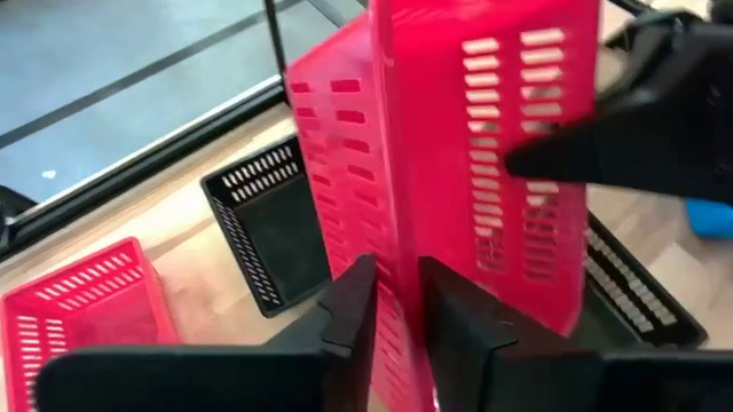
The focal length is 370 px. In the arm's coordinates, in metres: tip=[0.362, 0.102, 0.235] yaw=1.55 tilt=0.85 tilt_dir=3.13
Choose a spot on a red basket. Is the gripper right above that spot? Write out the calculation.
Red basket: pixel (396, 258)
Spot straight below the gripper: (403, 274)
Error right in the image ≈ -0.003 m
Error up in the image ≈ -0.003 m
Image right, in the arm's axes = (cos(yaw), sin(yaw)) = (cos(1.55), sin(1.55)) = (0.021, 1.000)
Image up, in the arm's axes = (-sin(yaw), cos(yaw)) = (-1.000, 0.021)
Move = error right × image right + error up × image up = -0.003 × (0.021, 1.000) + (-0.003) × (-1.000, 0.021) = (0.003, -0.003) m
New position = tip + move = (0.362, 0.102) + (0.003, -0.003) = (0.365, 0.099) m
Length of the move = √(0.003² + (-0.003)²) = 0.004 m
Lined up (within 0.02 m)? 0.004 < 0.02, so yes
